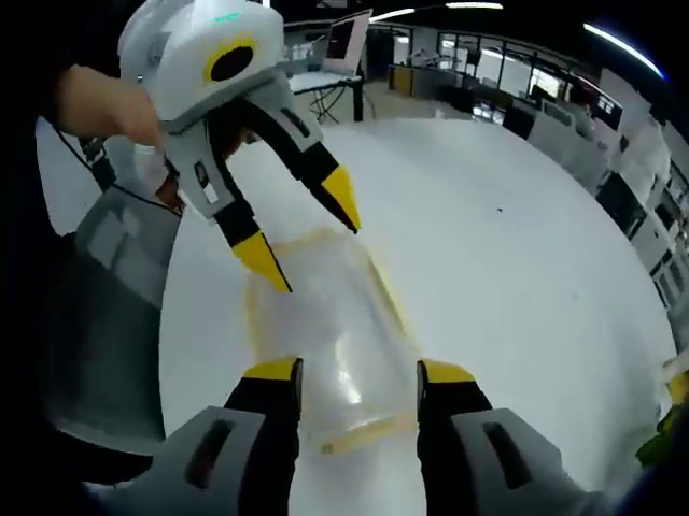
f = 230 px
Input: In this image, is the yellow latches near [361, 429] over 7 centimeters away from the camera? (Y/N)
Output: Y
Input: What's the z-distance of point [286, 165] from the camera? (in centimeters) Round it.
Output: 15 centimeters
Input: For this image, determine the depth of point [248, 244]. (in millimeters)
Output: 127 millimeters
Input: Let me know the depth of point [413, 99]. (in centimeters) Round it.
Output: 378 centimeters
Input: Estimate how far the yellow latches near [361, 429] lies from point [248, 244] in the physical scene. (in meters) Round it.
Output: 0.19 meters
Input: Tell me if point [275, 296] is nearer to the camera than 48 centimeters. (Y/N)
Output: Y
